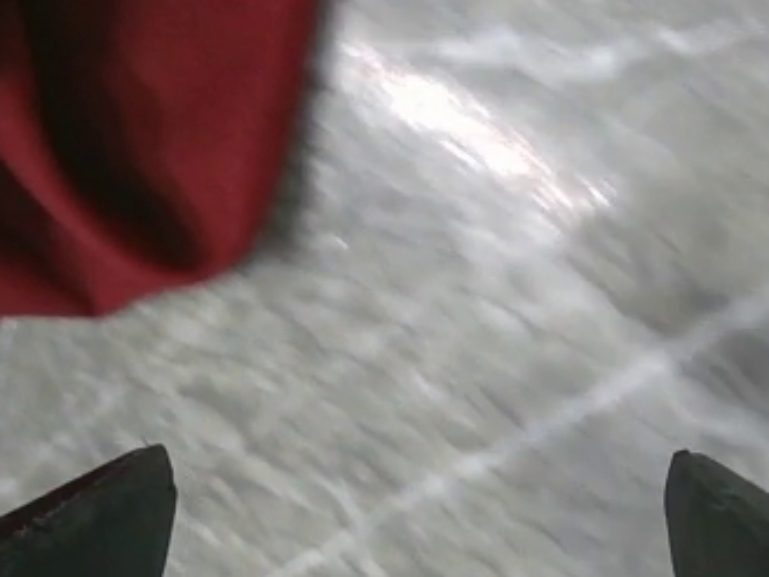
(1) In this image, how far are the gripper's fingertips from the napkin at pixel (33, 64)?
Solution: 0.171 m
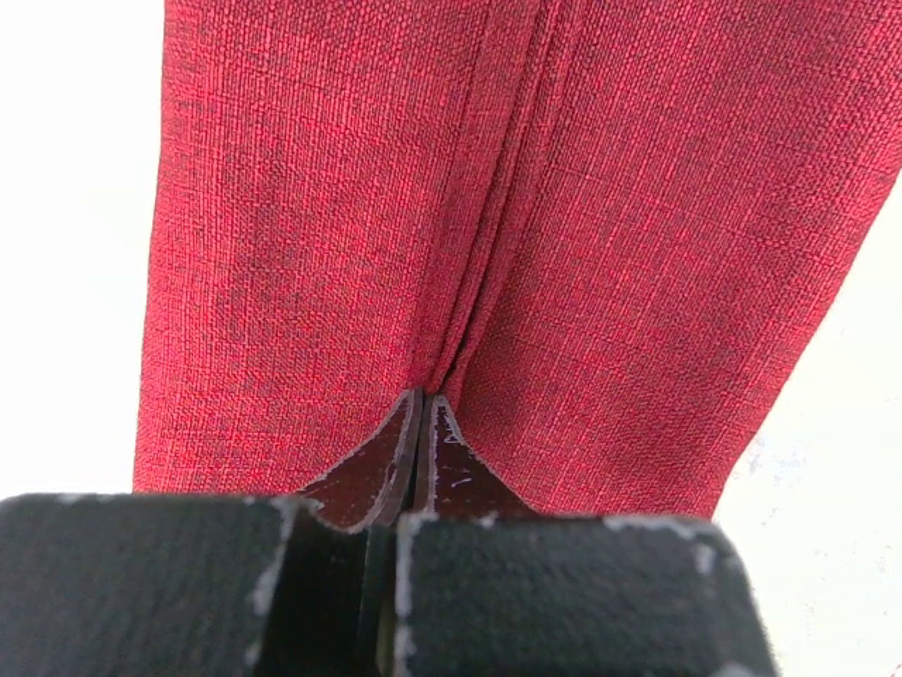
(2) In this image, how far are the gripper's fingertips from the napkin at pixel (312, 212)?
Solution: 0.058 m
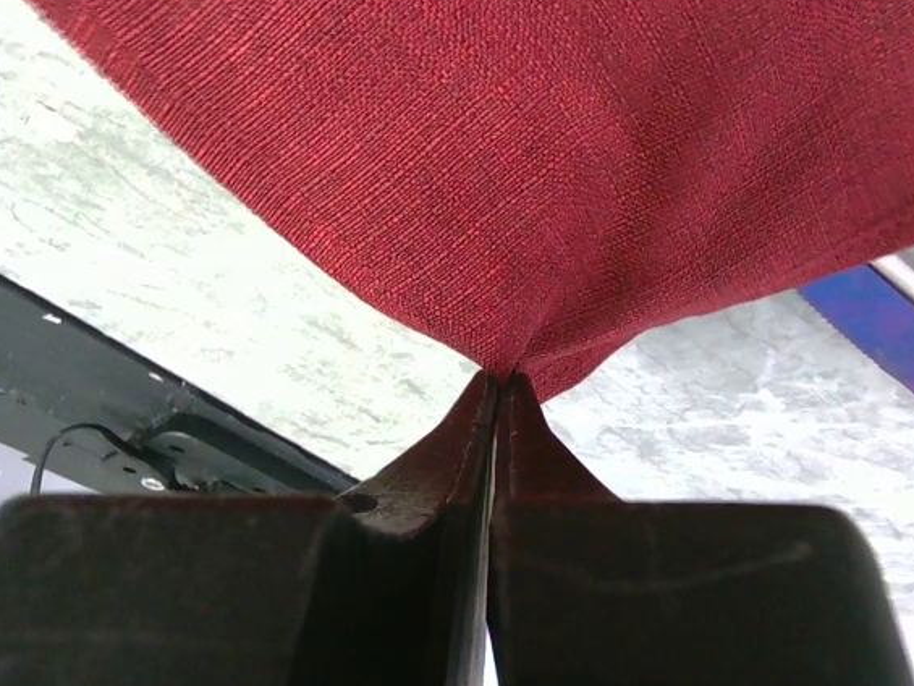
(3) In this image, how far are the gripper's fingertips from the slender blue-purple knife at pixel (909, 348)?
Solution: 0.116 m
